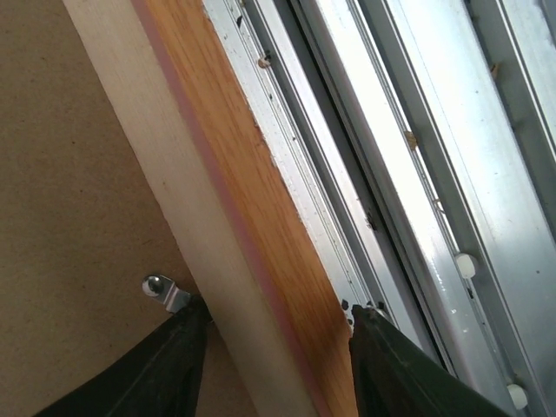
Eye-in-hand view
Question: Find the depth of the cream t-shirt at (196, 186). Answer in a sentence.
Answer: This image doesn't seem to have a cream t-shirt in it.

Question: Estimate depth: the spot at pixel (339, 67). Answer in a sentence.
Answer: The spot at pixel (339, 67) appears at a camera distance of 10.3 cm.

Question: Where in the image do you see any metal rails, and how far from the camera (in centimetres)?
Answer: (417, 174), 10.5 cm

Question: distance camera the spot at pixel (73, 382)
Answer in a sentence.
Answer: The camera depth at the spot at pixel (73, 382) is 10.4 cm.

